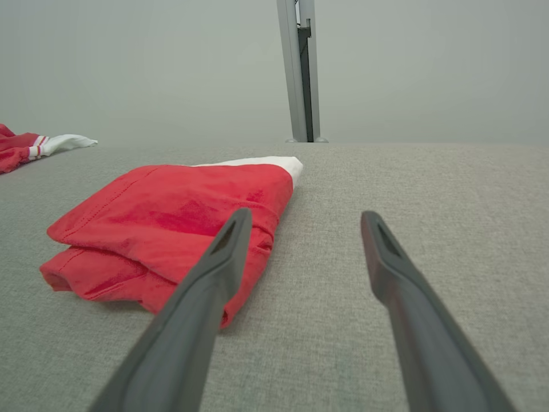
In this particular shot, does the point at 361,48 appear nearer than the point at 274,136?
Yes

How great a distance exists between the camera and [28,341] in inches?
7.62

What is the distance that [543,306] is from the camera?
0.147 m

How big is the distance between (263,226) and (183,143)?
672 mm

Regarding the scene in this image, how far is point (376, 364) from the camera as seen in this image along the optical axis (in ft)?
0.467

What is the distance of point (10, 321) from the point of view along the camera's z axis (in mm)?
209

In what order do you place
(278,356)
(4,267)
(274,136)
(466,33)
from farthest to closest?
(274,136), (466,33), (4,267), (278,356)

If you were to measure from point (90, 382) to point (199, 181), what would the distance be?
141mm

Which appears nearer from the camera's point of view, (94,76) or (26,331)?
(26,331)

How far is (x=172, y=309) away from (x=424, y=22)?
0.644 metres

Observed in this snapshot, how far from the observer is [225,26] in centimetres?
59.8

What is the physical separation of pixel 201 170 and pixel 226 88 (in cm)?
49.5

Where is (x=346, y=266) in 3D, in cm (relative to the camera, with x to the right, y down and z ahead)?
(5.1, 4.3, 19.5)

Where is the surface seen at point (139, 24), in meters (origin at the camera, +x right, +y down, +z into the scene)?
(-0.299, -0.403, 0.644)

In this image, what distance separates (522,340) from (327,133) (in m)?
0.602

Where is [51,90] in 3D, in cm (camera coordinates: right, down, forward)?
(-60.1, -31.2, 80.6)

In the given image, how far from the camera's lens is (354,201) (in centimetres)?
25.5

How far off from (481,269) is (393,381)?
10.1 cm

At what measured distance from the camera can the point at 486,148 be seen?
0.326m

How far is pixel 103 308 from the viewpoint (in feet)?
0.664

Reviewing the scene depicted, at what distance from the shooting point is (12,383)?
0.570 feet

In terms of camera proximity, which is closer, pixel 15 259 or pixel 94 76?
pixel 15 259

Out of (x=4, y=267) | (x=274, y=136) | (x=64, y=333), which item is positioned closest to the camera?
(x=64, y=333)
